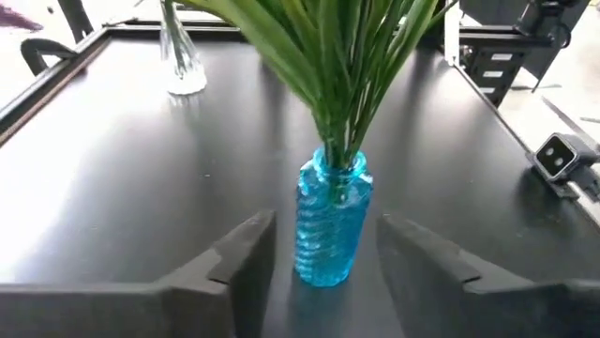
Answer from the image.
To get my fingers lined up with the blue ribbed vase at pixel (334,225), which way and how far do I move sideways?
It's 0.012 metres to the right.
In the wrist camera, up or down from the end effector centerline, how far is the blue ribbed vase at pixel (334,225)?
0.052 metres down.
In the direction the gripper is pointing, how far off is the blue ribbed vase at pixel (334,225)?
0.089 metres more.
